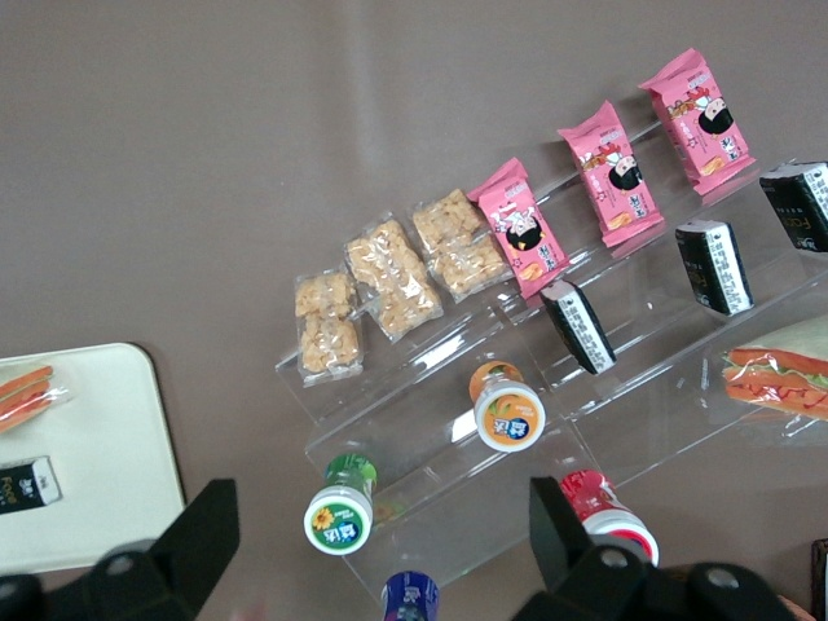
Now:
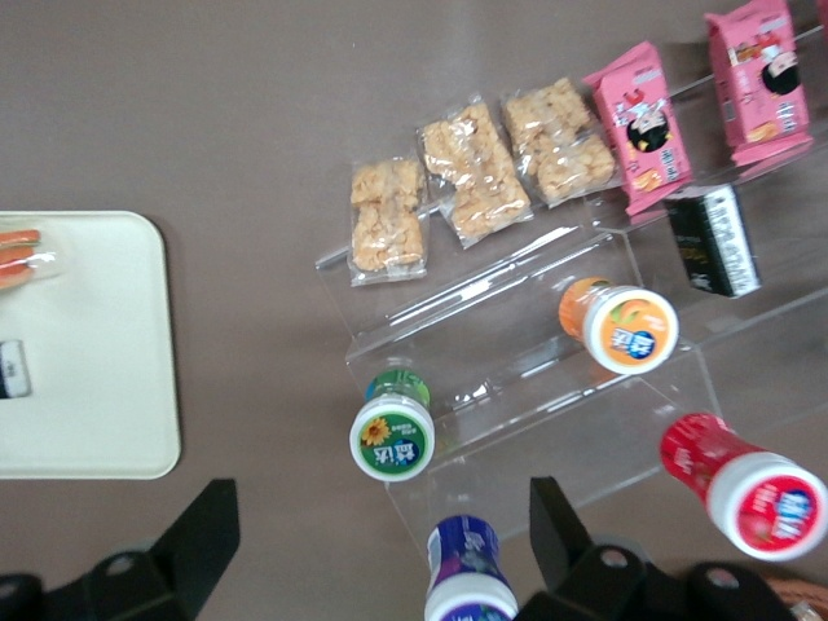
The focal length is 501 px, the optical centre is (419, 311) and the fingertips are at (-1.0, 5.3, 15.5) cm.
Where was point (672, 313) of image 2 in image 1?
[537, 402]
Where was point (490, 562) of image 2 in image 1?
[422, 612]
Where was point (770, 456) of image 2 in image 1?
[618, 512]
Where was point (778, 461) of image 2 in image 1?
[622, 517]
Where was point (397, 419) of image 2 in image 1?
[338, 507]
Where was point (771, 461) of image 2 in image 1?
[617, 517]
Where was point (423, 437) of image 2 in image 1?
[360, 518]
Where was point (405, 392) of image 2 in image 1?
[345, 481]
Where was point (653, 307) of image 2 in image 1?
[522, 399]
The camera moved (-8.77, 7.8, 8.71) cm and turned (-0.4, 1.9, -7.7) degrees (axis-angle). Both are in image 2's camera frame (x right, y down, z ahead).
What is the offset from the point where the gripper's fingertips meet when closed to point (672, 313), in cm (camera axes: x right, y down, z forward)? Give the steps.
Same point in image 1: (537, 402)
Lens distortion: small
With the camera's turn undone = (537, 402) rotated by (0.4, -1.9, 7.7) degrees = (507, 412)
Disparity in x = 507 - 672 = -165 px
Pixels from centre = 507 - 419 = 88 px
Depth = (focal length * move right - pixels from centre * move ahead) / disparity = (501 * (-8.77) - 88 * 8.71) / (-165) = (-4393.77 - 766.48) / (-165) = -5160.25 / (-165) = 31.3 cm
Right of the camera = (x - centre x) * depth / focal length = (672 - 419) * 31.3 / 501 = 15.8 cm
Down from the camera = (y - centre y) * depth / focal length = (313 - 311) * 31.3 / 501 = 0.1 cm
From the fingertips = (right, down, depth) - fingertips = (15.8, 0.1, 31.3) - (-1.0, 5.3, 15.5) = (16.8, -5.2, 15.8) cm
Would the fingertips close on that exact spot? no
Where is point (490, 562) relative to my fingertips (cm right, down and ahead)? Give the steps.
Same point in image 1: (422, 612)
Lens distortion: small
With the camera's turn undone = (422, 612) rotated by (0.4, -1.9, 7.7) degrees = (365, 604)
Disparity in x = 365 - 490 = -125 px
Pixels from centre = 365 - 419 = -54 px
Depth = (focal length * move right - pixels from centre * move ahead) / disparity = (501 * (-8.77) - (-54) * 8.71) / (-125) = (-4393.77 - (-470.34)) / (-125) = -3923.43 / (-125) = 31.4 cm
Right of the camera: about 4.5 cm
Down from the camera: about 15.9 cm
From the fingertips = (right, down, depth) - fingertips = (4.5, 15.9, 31.4) - (-1.0, 5.3, 15.5) = (5.5, 10.6, 15.9) cm
Would the fingertips close on that exact spot? no
